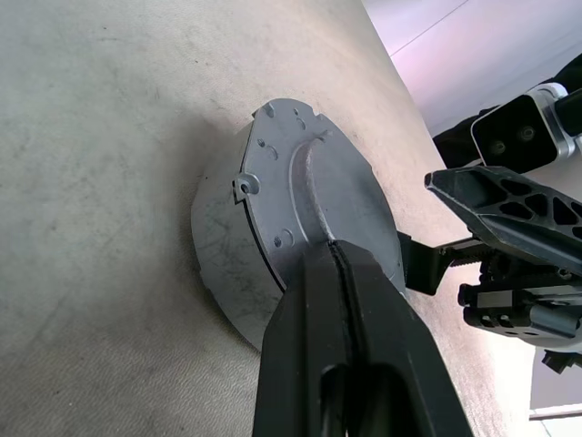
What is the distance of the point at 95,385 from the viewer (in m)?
0.082

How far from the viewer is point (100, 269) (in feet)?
0.307

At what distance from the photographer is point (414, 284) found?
18.6 cm

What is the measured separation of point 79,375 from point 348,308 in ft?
0.208

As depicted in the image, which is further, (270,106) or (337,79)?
(337,79)

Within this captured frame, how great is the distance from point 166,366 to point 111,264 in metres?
0.031

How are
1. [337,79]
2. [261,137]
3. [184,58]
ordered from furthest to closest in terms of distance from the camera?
1. [337,79]
2. [184,58]
3. [261,137]

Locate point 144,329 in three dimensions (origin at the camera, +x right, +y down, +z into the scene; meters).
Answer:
(-0.040, 0.029, 0.096)

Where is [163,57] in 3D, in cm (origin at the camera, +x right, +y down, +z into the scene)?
(-5.2, -6.6, 14.3)

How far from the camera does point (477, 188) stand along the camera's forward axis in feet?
0.409

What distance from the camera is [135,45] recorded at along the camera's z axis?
0.134 m

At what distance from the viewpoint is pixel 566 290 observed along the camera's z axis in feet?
0.443

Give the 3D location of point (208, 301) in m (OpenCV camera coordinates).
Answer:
(-0.027, 0.026, 0.115)

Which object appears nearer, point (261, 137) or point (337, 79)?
point (261, 137)

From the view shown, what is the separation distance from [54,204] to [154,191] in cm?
3.0

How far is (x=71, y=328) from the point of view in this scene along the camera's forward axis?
8.3cm

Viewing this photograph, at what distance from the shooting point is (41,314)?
8.0cm

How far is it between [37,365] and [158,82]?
0.103 metres

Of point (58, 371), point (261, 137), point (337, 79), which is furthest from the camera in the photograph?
point (337, 79)

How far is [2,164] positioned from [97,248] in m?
0.030

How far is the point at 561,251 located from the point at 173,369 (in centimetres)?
13.1

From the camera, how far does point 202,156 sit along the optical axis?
14.0cm

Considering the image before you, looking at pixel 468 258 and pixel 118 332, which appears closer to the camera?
pixel 118 332
